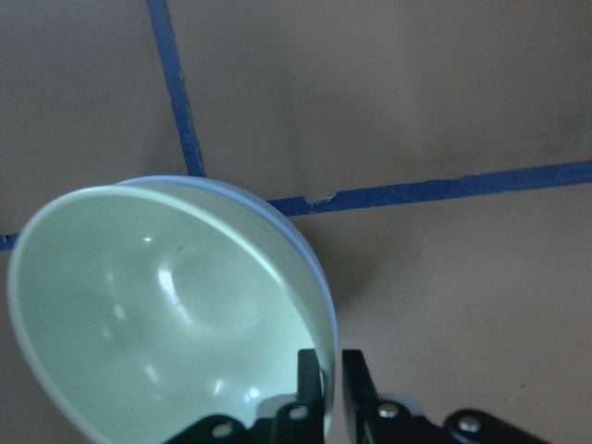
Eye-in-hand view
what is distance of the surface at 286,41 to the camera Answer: 0.194 meters
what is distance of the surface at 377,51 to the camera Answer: 0.187 meters
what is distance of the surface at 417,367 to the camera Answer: 0.231 meters
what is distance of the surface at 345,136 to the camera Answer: 0.202 meters
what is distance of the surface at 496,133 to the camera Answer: 0.187 meters
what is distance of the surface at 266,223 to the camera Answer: 0.189 meters
